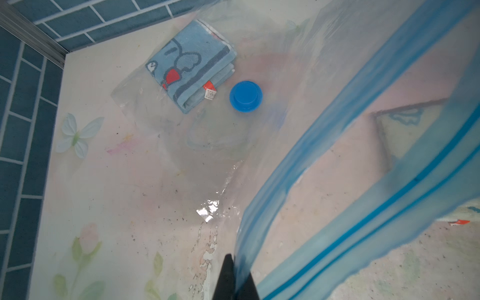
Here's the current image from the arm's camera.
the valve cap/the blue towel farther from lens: blue towel
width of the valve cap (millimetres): 55
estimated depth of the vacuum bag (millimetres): 274
